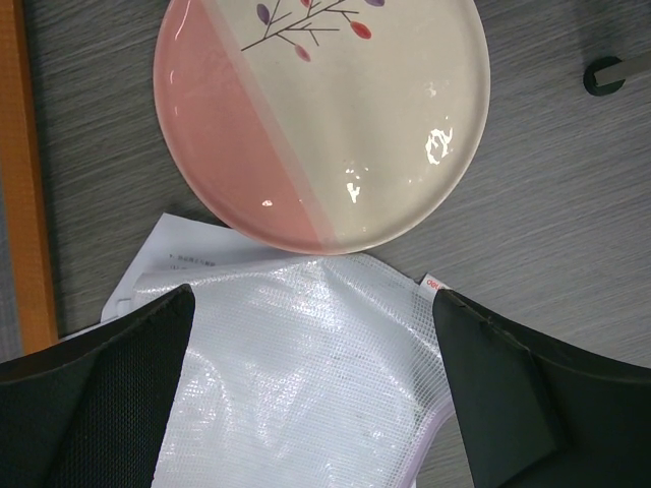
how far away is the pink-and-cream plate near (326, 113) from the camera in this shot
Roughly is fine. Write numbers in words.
two hundred fifty-nine millimetres

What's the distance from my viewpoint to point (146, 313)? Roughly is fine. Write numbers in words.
one hundred twelve millimetres

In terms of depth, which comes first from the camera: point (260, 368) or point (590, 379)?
point (590, 379)

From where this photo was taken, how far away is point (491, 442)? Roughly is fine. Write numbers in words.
one hundred one millimetres

